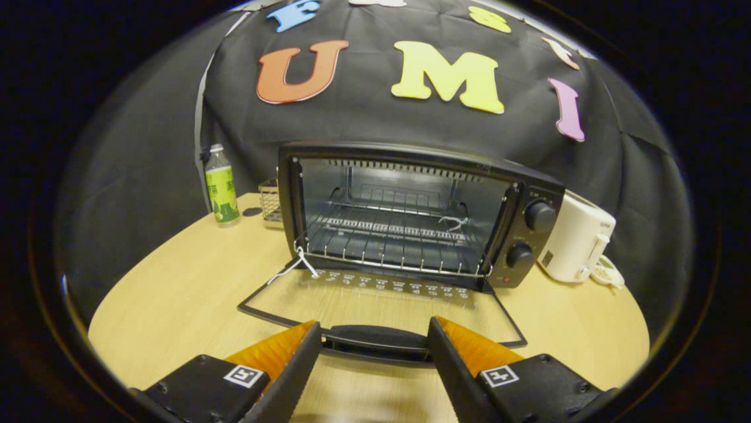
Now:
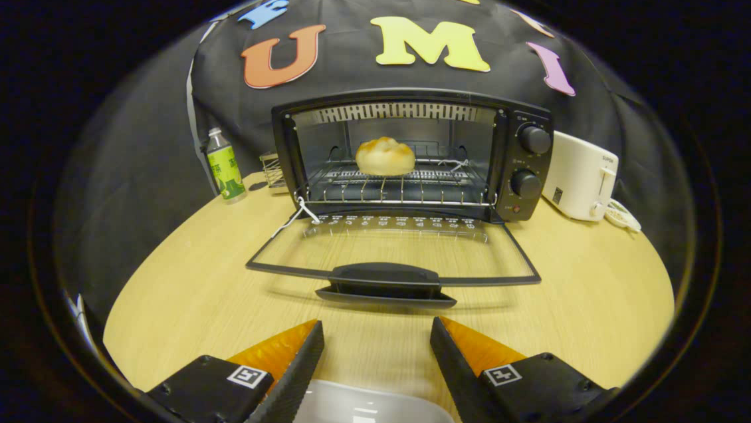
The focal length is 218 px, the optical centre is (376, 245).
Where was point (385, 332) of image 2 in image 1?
[373, 393]
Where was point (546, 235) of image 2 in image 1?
[530, 298]
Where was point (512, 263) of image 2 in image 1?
[498, 329]
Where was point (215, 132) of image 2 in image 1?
[217, 149]
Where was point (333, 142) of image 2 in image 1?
[335, 182]
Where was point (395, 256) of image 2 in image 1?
[387, 320]
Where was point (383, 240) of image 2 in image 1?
[377, 303]
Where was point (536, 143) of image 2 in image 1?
[541, 222]
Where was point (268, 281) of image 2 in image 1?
[261, 327]
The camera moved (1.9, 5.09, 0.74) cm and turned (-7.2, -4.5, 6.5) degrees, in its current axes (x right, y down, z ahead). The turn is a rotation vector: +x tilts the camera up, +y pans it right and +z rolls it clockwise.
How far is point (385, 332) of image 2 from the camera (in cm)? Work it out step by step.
In image 1: (373, 393)
Lens distortion: too large to triangulate
Depth ~ 15.9 cm
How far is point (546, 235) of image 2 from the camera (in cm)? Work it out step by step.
In image 1: (530, 298)
Lens distortion: too large to triangulate
Depth ~ 23.9 cm
